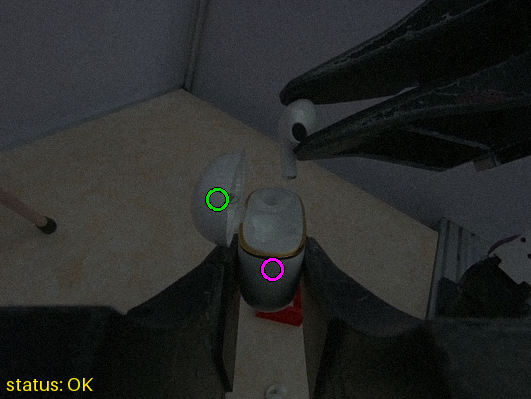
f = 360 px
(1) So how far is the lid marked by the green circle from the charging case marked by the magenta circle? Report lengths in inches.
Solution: Somewhere around 1.1 inches.
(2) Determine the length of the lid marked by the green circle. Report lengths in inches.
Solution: Maybe 1.3 inches.
